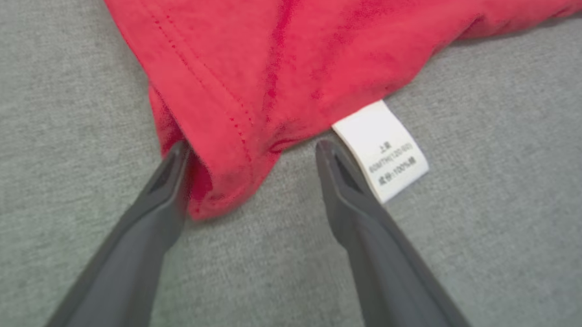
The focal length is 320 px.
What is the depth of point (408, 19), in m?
0.14
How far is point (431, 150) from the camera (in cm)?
11.8
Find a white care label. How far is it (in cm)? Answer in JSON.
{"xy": [382, 150], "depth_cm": 11.3}
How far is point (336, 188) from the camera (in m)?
0.08
